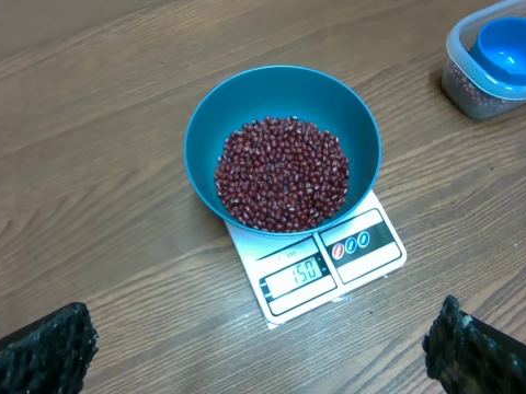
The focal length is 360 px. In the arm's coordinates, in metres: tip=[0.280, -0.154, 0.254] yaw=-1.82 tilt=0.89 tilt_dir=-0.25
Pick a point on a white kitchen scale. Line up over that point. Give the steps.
White kitchen scale: pixel (374, 251)
Where the gripper would land: (266, 351)
Offset right in the picture ≈ 0.105 m
Offset up in the picture ≈ 0.091 m
Picture right, in the arm's axes = (cos(yaw), sin(yaw)) = (cos(-1.82), sin(-1.82)) = (-0.247, -0.969)
Picture up, in the arm's axes = (-sin(yaw), cos(yaw)) = (0.969, -0.247)
Move = offset right × picture right + offset up × picture up = 0.105 × (-0.247, -0.969) + 0.091 × (0.969, -0.247) = (0.062, -0.124) m
Goal = tip + move = (0.280, -0.154) + (0.062, -0.124) = (0.342, -0.278) m
Distance to move = √(0.062² + (-0.124)²) = 0.139 m
Lined up before the move (within 0.02 m)? 0.139 ≥ 0.02, so no
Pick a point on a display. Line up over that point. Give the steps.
Display: pixel (298, 273)
Where the gripper would land: (266, 351)
Offset right in the picture ≈ 0.031 m
Offset up in the picture ≈ 0.070 m
Picture right, in the arm's axes = (cos(yaw), sin(yaw)) = (cos(-1.82), sin(-1.82)) = (-0.247, -0.969)
Picture up, in the arm's axes = (-sin(yaw), cos(yaw)) = (0.969, -0.247)
Move = offset right × picture right + offset up × picture up = 0.031 × (-0.247, -0.969) + 0.070 × (0.969, -0.247) = (0.060, -0.047) m
Goal = tip + move = (0.280, -0.154) + (0.060, -0.047) = (0.340, -0.201) m
Distance to move = √(0.060² + (-0.047)²) = 0.076 m
Lined up before the move (within 0.02 m)? 0.076 ≥ 0.02, so no
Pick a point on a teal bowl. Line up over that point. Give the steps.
Teal bowl: pixel (346, 107)
Where the gripper would land: (266, 351)
Offset right in the picture ≈ 0.074 m
Offset up in the picture ≈ 0.209 m
Picture right, in the arm's axes = (cos(yaw), sin(yaw)) = (cos(-1.82), sin(-1.82)) = (-0.247, -0.969)
Picture up, in the arm's axes = (-sin(yaw), cos(yaw)) = (0.969, -0.247)
Move = offset right × picture right + offset up × picture up = 0.074 × (-0.247, -0.969) + 0.209 × (0.969, -0.247) = (0.184, -0.123) m
Goal = tip + move = (0.280, -0.154) + (0.184, -0.123) = (0.464, -0.277) m
Distance to move = √(0.184² + (-0.123)²) = 0.221 m
Lined up before the move (within 0.02 m)? 0.221 ≥ 0.02, so no
